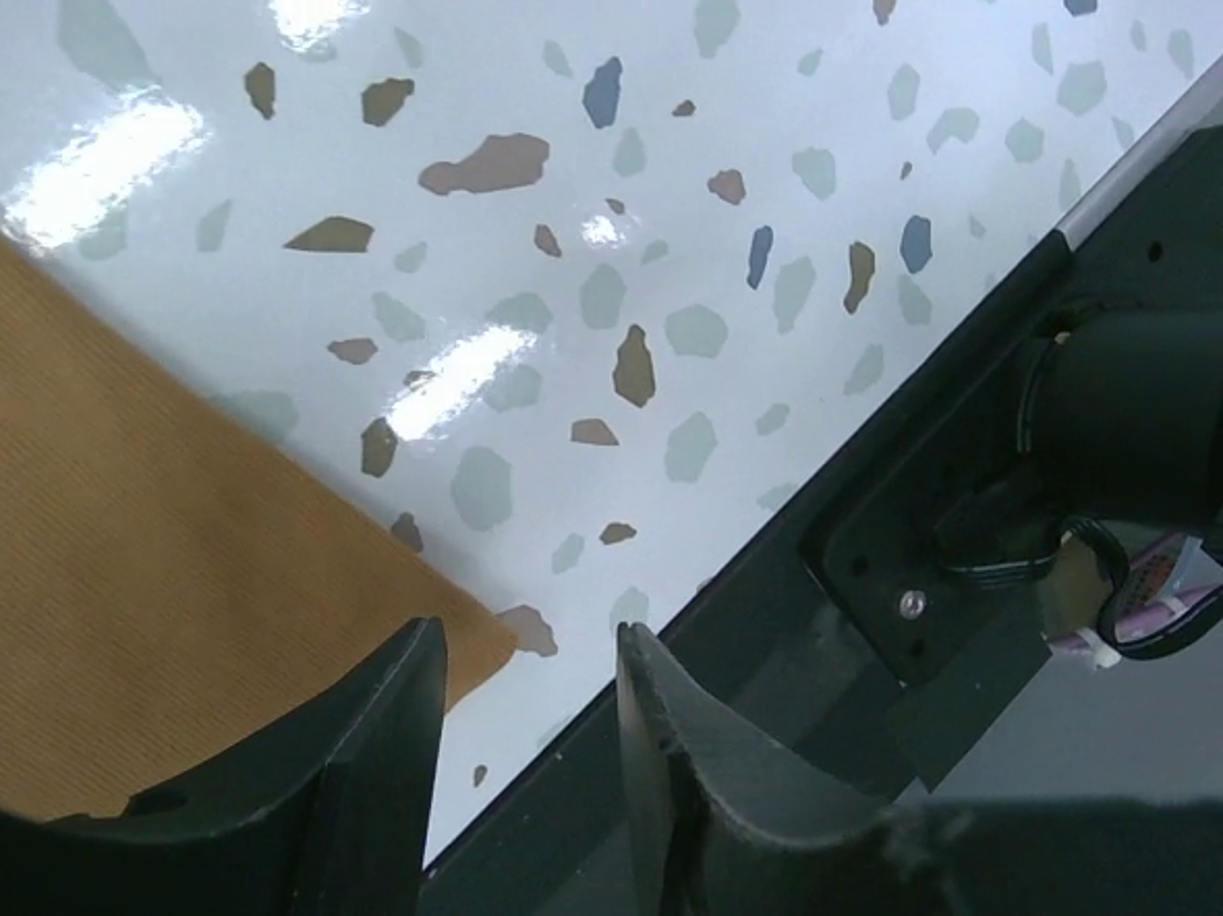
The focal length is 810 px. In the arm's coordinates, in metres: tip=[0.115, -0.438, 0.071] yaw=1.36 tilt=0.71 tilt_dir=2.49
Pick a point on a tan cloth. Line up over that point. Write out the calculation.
Tan cloth: pixel (129, 585)
Where the gripper would land: (454, 554)
Error right in the picture ≈ -0.073 m
Error up in the picture ≈ 0.000 m
Picture right, in the arm's axes = (cos(yaw), sin(yaw)) = (cos(1.36), sin(1.36)) = (0.209, 0.978)
Picture up, in the arm's axes = (-sin(yaw), cos(yaw)) = (-0.978, 0.209)
Move = error right × picture right + error up × picture up = -0.073 × (0.209, 0.978) + 0.000 × (-0.978, 0.209) = (-0.015, -0.071) m
Target = tip + move = (0.115, -0.438) + (-0.015, -0.071) = (0.100, -0.509) m
Length of the move = √((-0.015)² + (-0.071)²) = 0.073 m
Lined up before the move (within 0.02 m)? 0.073 ≥ 0.02, so no
